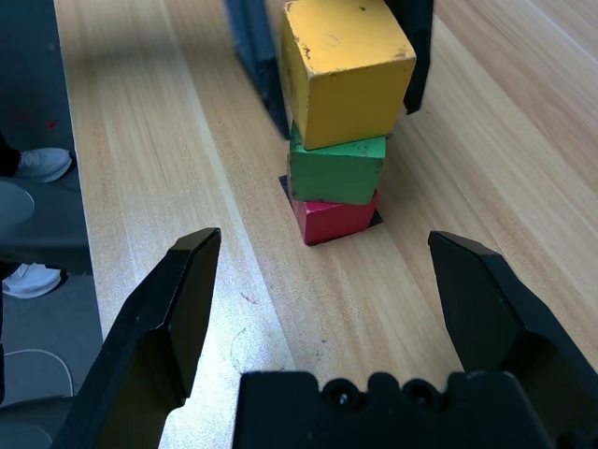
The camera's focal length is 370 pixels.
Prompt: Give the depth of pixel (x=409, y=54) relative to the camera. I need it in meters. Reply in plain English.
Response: Along the camera's viewing axis, pixel (x=409, y=54) is 0.12 meters out.

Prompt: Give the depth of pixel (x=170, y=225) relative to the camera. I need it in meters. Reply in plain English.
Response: Along the camera's viewing axis, pixel (x=170, y=225) is 0.23 meters out.

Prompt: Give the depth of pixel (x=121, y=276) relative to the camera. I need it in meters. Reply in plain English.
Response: Along the camera's viewing axis, pixel (x=121, y=276) is 0.21 meters out.

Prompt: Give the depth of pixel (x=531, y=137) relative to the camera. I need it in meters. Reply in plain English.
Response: Along the camera's viewing axis, pixel (x=531, y=137) is 0.26 meters out.

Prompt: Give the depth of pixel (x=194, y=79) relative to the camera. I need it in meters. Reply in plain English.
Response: Along the camera's viewing axis, pixel (x=194, y=79) is 0.29 meters out.

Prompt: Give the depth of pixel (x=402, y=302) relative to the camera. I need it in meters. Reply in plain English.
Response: Along the camera's viewing axis, pixel (x=402, y=302) is 0.20 meters out.

